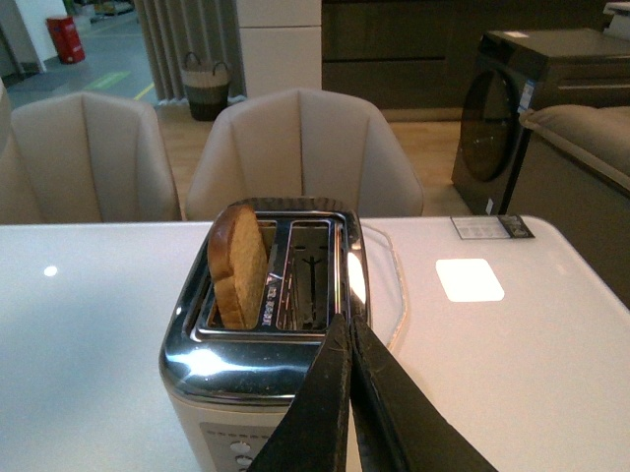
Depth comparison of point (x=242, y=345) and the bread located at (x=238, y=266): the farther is the bread located at (x=238, y=266).
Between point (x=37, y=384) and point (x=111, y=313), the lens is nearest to point (x=37, y=384).
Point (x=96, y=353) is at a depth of 499 millimetres.
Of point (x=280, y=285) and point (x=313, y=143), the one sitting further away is point (x=313, y=143).
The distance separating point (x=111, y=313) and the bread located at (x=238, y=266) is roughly 344 millimetres.
